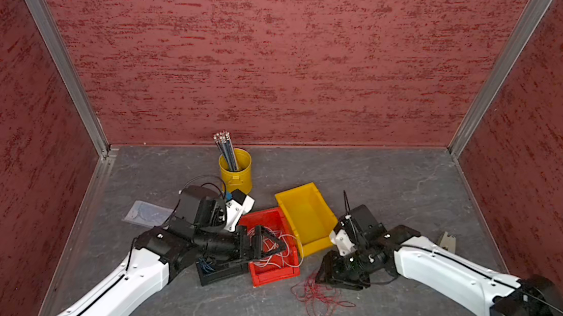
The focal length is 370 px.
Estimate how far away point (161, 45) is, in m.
0.978
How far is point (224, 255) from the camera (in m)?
0.686
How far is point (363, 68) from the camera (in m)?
1.038
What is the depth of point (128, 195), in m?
1.110
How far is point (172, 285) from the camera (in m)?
0.926
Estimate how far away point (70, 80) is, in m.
1.033
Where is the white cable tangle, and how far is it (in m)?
(285, 306), 0.895 m
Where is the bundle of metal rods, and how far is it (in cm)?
(223, 138), 101.1 cm
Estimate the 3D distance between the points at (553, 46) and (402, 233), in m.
0.633
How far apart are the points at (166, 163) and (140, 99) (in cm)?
21.3
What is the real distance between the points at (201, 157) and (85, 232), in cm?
41.0
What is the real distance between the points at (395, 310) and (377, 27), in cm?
70.9
